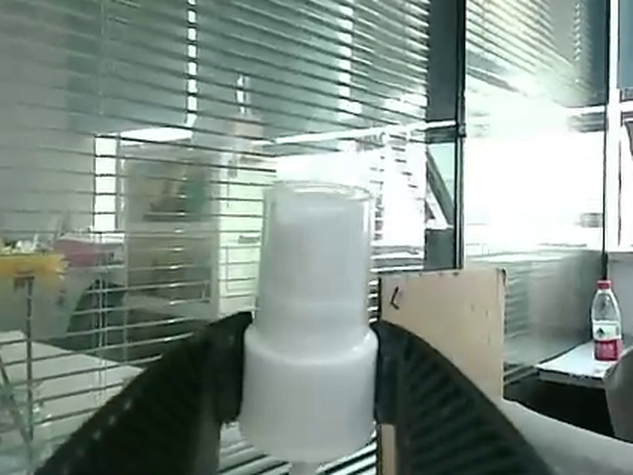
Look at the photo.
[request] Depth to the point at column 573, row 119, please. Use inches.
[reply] 60.8 in.
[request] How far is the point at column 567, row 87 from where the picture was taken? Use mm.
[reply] 1506 mm.
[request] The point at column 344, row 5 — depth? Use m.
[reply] 0.945 m.
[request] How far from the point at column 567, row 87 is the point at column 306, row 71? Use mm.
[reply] 850 mm.
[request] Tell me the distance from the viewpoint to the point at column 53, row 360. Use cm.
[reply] 66.6 cm.
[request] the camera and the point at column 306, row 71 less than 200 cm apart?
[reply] Yes.
